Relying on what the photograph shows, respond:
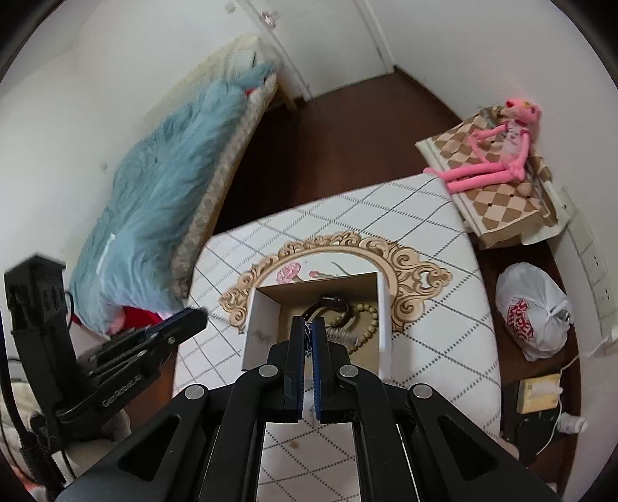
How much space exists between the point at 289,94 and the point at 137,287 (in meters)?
2.205

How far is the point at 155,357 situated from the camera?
0.118 meters

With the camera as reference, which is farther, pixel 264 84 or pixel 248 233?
pixel 264 84

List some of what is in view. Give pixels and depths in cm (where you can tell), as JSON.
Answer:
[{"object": "white plastic bag", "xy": [535, 309]}, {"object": "pink plush toy", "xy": [498, 155], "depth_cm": 52.6}, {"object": "chain", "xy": [308, 340]}]

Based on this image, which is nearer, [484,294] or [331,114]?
[484,294]

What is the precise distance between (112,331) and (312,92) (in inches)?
94.20

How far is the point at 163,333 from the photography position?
5.79 inches

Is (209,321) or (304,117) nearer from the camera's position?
(209,321)

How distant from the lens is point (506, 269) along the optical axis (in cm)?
52.7

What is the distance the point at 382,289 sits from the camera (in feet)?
0.807

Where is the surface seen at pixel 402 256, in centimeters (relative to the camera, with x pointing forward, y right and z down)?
(32.8, 13.8, -0.9)

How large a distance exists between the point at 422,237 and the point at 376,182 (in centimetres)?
80.4

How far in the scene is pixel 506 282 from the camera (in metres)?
0.497

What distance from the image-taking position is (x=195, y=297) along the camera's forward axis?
1.643 feet

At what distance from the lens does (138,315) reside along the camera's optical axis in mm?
672

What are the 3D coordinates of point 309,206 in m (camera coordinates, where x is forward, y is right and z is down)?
(0.466, 0.006, -0.111)

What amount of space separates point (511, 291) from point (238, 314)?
67.8cm

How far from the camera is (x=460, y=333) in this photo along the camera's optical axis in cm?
23.9
